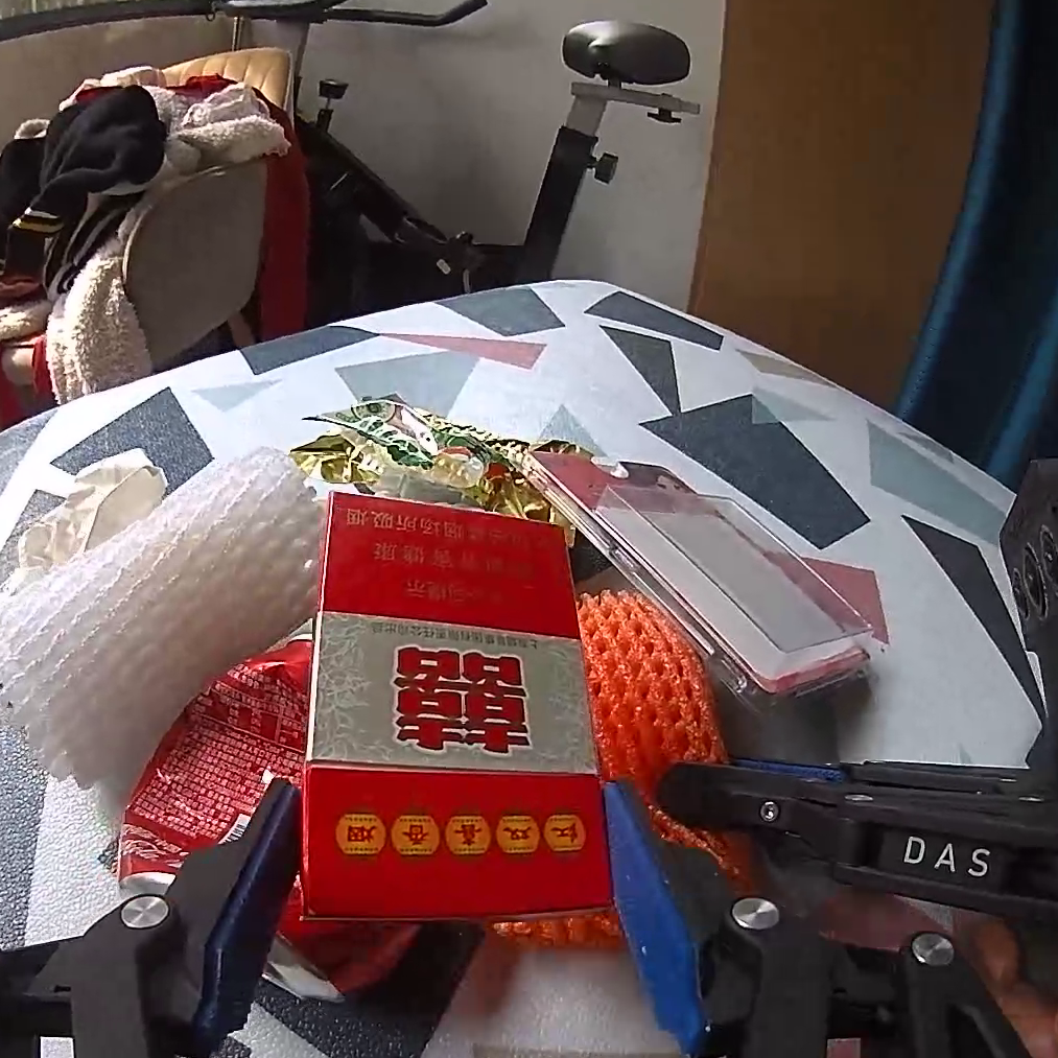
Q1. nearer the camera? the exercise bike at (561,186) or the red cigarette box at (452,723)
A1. the red cigarette box

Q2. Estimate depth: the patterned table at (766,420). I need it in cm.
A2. 39.0 cm

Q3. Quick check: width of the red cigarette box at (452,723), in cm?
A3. 5.3 cm

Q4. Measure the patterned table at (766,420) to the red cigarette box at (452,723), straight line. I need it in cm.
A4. 38.6 cm

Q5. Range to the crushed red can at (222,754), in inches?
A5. 7.3 in

